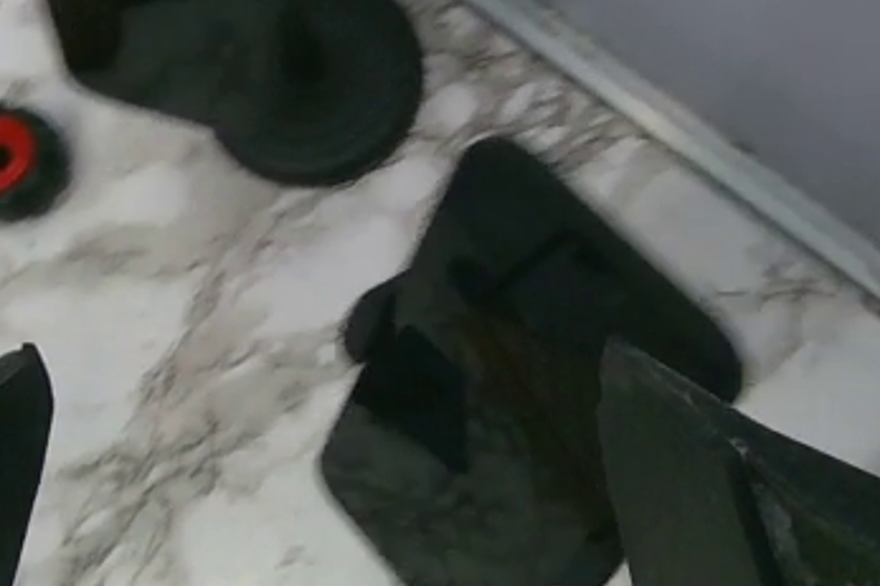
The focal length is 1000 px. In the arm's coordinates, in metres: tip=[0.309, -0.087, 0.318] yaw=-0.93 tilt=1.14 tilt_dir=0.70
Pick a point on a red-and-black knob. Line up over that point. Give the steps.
Red-and-black knob: at (8, 153)
Spot straight below the gripper: (442, 472)
Error right in the image ≈ -0.201 m
Error up in the image ≈ 0.151 m
Image right, in the arm's axes = (cos(yaw), sin(yaw)) = (cos(-0.93), sin(-0.93)) = (0.598, -0.802)
Image up, in the arm's axes = (-sin(yaw), cos(yaw)) = (0.802, 0.598)
Move = error right × image right + error up × image up = -0.201 × (0.598, -0.802) + 0.151 × (0.802, 0.598) = (0.001, 0.252) m
Goal = tip + move = (0.309, -0.087) + (0.001, 0.252) = (0.310, 0.165) m
Length of the move = √(0.001² + 0.252²) = 0.252 m
Lined up before moving (within 0.02 m)? 0.252 ≥ 0.02, so no
